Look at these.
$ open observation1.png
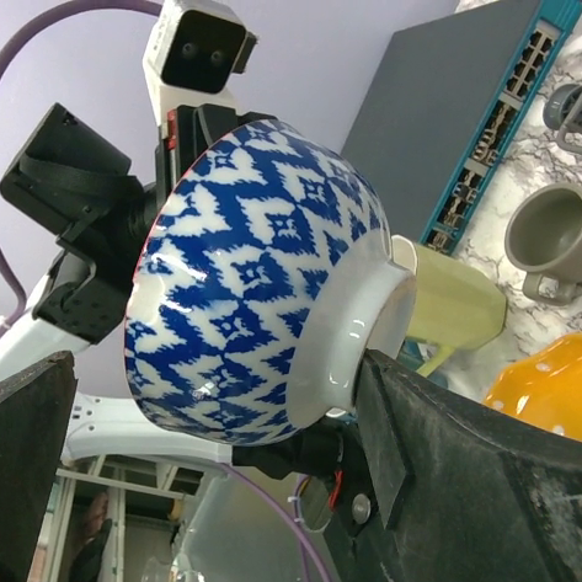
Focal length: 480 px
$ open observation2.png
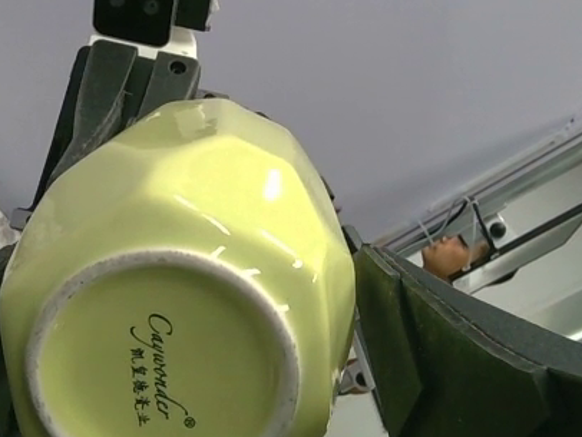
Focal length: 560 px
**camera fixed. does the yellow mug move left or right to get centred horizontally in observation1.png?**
left

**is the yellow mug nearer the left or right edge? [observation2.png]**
left

